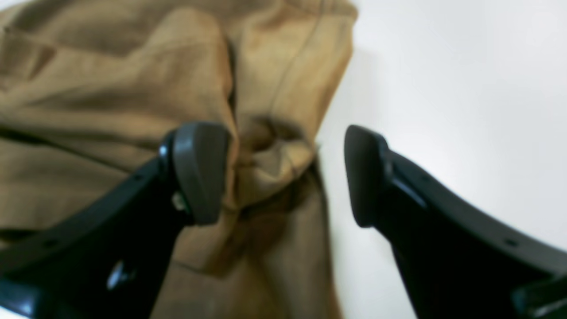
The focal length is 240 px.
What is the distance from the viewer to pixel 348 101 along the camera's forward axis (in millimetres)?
140

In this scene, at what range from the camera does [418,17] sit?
0.144 m

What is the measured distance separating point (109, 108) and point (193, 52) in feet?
0.172

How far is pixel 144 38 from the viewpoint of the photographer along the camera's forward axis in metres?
0.132

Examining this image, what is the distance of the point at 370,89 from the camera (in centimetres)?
14.1

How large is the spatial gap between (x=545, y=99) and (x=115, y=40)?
0.252 meters

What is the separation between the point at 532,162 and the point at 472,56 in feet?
0.238

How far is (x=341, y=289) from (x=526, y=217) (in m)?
0.117

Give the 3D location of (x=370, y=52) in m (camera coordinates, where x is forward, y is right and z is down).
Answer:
(0.143, 0.051, -0.063)

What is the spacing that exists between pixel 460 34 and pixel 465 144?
0.066 m

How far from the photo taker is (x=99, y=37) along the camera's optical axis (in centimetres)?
13.0

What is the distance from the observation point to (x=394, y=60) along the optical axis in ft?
0.468

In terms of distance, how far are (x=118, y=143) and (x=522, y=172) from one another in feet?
0.750

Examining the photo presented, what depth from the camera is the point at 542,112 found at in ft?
0.473

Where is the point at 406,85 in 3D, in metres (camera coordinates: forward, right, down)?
(0.142, 0.072, -0.044)

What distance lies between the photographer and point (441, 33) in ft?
0.474

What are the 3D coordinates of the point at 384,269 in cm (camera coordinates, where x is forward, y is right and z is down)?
(13.8, 5.7, 6.2)

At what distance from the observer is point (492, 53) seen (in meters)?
0.145
